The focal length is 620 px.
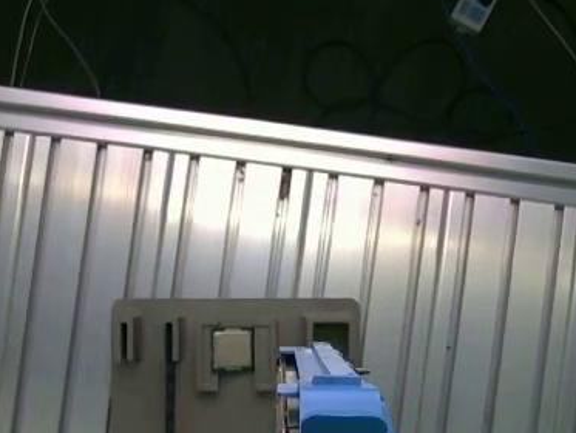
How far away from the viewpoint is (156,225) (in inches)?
20.71

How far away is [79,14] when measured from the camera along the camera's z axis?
1426 millimetres

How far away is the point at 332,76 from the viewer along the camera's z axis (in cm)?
142.1

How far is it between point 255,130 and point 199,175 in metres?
0.06

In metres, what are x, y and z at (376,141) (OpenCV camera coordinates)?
(0.075, -0.063, 0.535)

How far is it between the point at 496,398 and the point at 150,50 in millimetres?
1157

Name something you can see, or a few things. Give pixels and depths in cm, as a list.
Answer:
- grey stand (218, 429): 49.6 cm

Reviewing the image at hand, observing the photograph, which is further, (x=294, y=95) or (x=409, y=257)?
(x=294, y=95)

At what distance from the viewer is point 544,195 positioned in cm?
53.4

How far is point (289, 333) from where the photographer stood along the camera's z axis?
50.5 cm

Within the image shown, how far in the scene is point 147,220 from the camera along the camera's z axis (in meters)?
0.53

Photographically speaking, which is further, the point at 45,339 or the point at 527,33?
the point at 527,33

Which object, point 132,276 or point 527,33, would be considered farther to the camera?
point 527,33

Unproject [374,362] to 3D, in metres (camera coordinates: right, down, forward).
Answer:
(0.074, 0.124, 0.512)

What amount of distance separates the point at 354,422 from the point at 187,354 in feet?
1.34

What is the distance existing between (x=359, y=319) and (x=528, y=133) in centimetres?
106.6

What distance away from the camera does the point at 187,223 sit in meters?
0.53

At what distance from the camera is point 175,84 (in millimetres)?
1413
